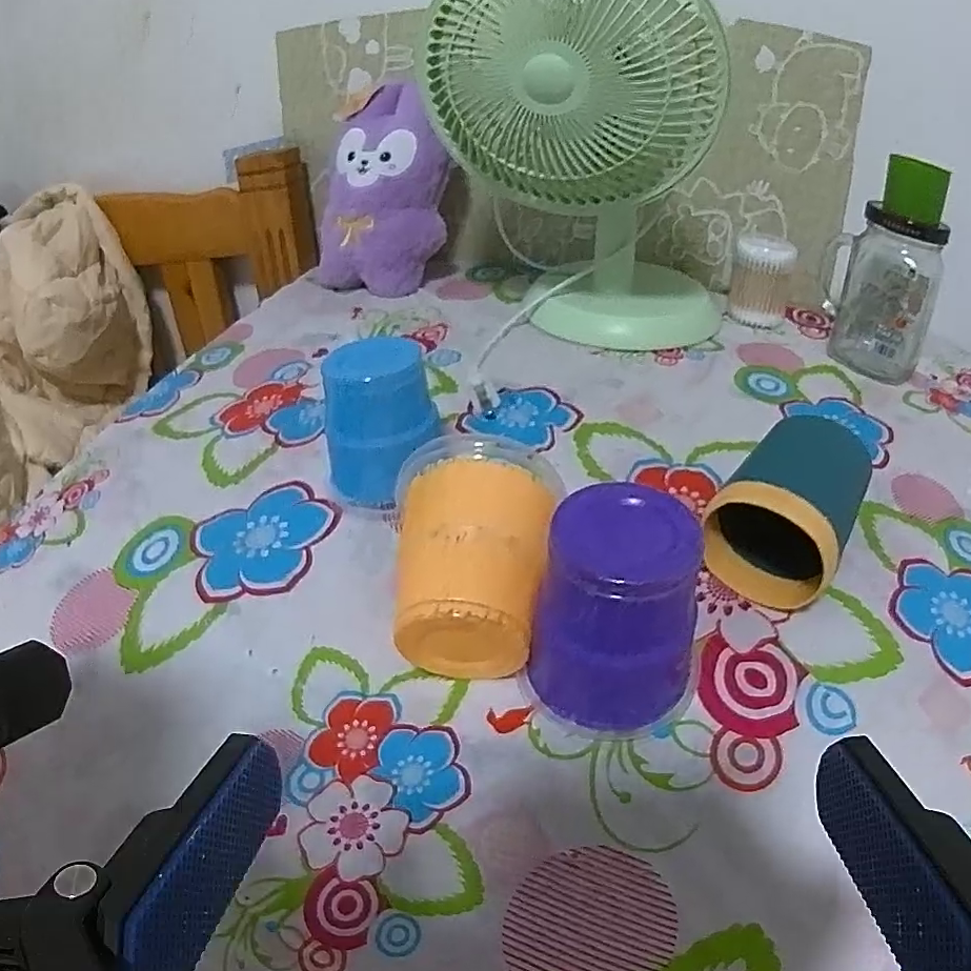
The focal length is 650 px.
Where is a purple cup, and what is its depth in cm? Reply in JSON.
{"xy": [615, 610], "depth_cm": 21.1}
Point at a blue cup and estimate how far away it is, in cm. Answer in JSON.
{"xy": [376, 421], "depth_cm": 30.9}
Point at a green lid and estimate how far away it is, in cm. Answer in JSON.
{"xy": [917, 189], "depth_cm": 37.6}
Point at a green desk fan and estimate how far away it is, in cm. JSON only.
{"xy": [579, 100], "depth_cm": 33.4}
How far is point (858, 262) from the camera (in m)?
0.44
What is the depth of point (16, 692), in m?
0.10
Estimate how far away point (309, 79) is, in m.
0.53
